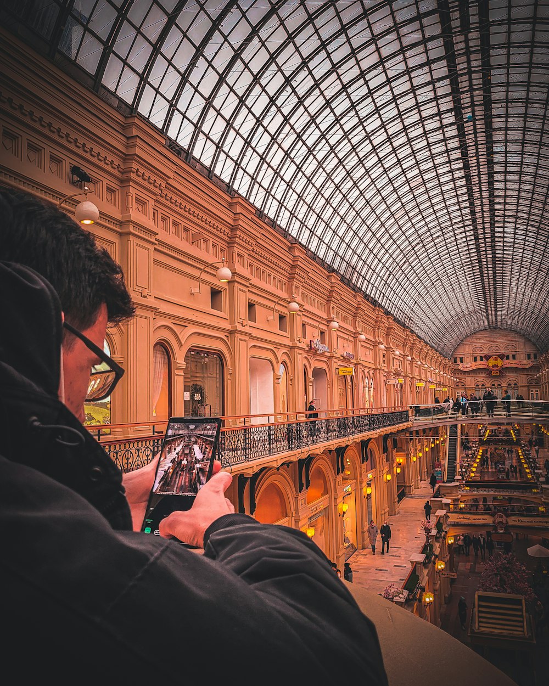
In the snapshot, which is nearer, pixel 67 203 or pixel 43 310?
pixel 43 310

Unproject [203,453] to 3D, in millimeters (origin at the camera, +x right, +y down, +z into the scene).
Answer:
(-316, 492, 2100)

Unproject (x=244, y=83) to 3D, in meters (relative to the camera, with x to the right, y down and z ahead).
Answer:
(-1.18, -10.26, 18.66)

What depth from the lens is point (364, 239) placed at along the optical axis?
3834 centimetres

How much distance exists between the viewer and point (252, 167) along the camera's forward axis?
835 inches

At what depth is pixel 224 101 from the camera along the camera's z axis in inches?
711

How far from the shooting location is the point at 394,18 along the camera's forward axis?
22.3 meters

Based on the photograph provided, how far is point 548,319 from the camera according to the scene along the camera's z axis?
79.8 meters

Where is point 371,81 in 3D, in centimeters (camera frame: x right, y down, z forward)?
(528, -1418, 2556)

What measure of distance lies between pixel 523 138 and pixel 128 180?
3249 cm

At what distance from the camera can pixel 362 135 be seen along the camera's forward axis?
1145 inches

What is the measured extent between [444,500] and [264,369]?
21375 millimetres

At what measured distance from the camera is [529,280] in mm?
68750

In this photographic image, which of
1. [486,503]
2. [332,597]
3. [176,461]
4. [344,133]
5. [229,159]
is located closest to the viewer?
[332,597]

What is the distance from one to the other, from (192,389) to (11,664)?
51.2 ft

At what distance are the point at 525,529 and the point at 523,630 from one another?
16810 mm

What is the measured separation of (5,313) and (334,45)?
25.1 m

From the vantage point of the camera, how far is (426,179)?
3888 cm

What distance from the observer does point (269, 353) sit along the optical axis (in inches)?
845

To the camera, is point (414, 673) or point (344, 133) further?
point (344, 133)

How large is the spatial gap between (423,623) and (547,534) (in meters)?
33.0

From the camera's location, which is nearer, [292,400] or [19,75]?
[19,75]

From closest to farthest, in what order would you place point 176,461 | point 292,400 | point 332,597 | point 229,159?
point 332,597 → point 176,461 → point 229,159 → point 292,400
